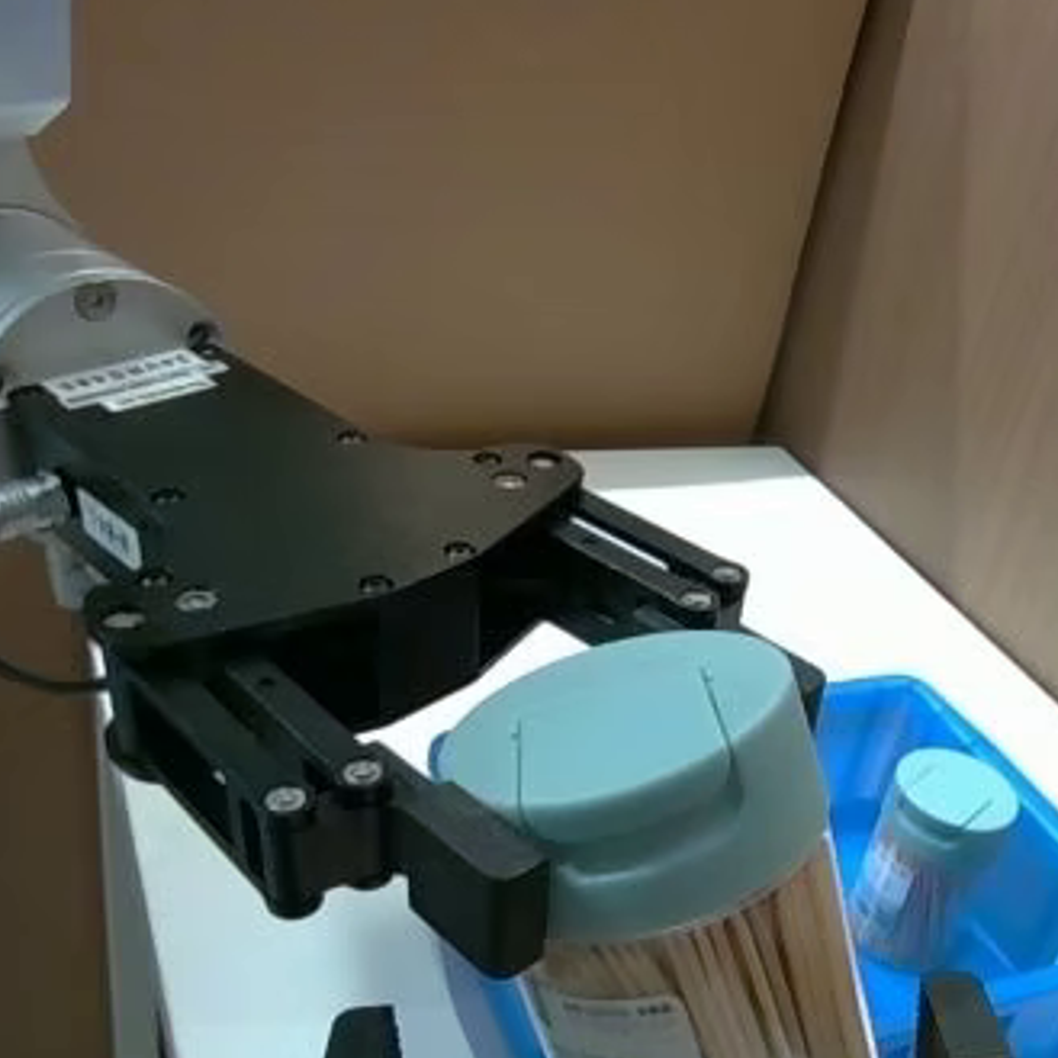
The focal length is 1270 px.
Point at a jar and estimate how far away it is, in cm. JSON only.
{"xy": [696, 1008], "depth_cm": 15.9}
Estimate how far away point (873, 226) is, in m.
0.82
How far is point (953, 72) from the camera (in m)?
0.74
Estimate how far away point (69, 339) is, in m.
0.24
